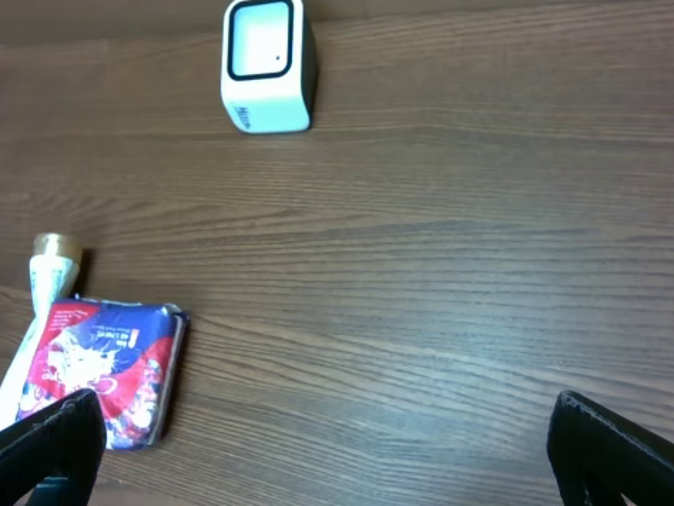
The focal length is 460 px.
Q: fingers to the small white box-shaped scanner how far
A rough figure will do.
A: Around 431mm to the small white box-shaped scanner.
